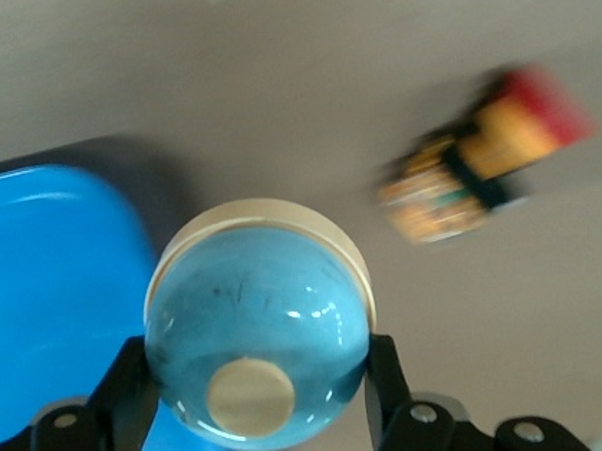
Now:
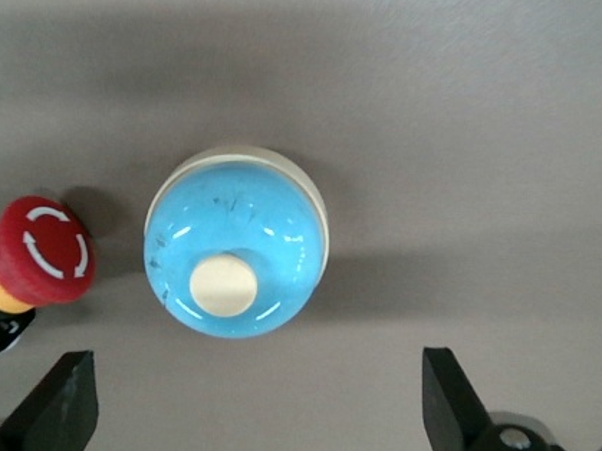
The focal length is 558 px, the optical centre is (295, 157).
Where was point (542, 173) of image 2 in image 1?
out of view
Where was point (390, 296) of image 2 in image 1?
out of view
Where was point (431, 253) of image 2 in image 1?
out of view
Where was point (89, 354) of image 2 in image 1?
on the gripper
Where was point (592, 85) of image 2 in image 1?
out of view
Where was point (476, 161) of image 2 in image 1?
out of view
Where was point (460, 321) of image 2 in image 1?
out of view
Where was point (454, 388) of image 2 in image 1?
on the gripper
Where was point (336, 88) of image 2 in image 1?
out of view
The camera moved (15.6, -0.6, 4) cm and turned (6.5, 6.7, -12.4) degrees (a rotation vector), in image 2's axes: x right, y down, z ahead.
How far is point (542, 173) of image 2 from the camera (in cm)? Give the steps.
Same point in image 1: out of view, so can't triangulate
Depth by eye ≈ 19.6 cm
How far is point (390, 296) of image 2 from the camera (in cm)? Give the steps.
Same point in image 1: out of view, so can't triangulate
Depth by eye ≈ 21.0 cm
